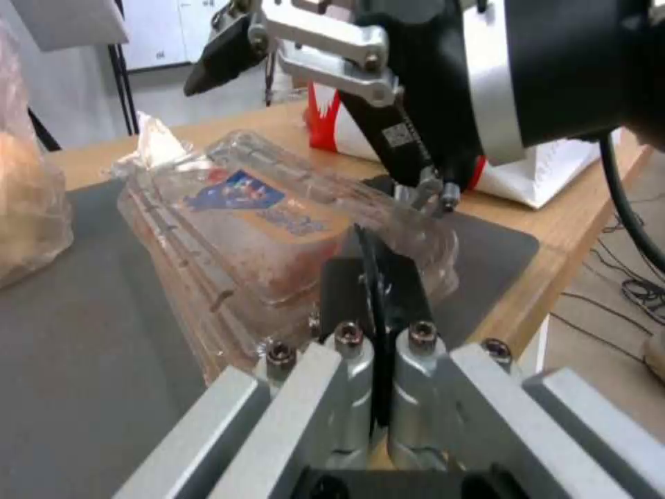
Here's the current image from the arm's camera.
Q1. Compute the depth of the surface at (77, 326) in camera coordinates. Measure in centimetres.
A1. Approximately 17.5 centimetres.

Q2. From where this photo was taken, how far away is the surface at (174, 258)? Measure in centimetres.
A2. It's 22.3 centimetres away.

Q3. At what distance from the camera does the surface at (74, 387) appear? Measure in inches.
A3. I'd estimate 5.6 inches.

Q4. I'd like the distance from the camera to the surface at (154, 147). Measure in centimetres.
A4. The surface at (154, 147) sits about 32.8 centimetres away.

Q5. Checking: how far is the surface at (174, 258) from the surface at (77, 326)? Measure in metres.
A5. That's roughly 0.062 metres.

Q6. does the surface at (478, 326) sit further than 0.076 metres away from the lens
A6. Yes.

